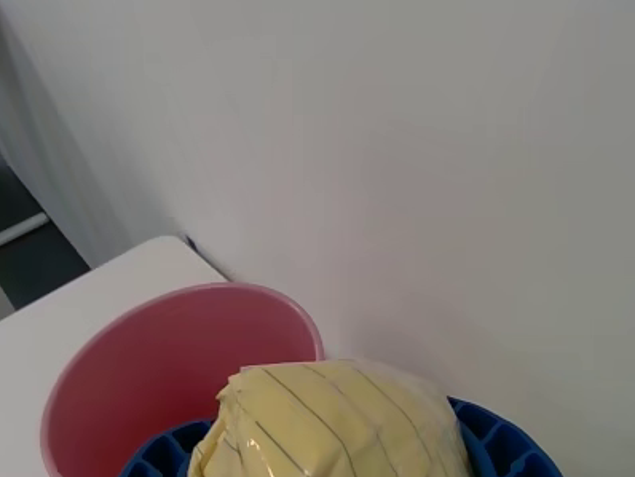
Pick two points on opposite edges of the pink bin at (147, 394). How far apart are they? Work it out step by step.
Real size ≈ 16.7 cm
Edges: (43, 458), (282, 295)
Apparent size = √((282 - 43)² + (458 - 295)²) = 289 px
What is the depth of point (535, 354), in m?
0.383
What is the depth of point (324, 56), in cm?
41.3
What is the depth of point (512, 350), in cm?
39.9
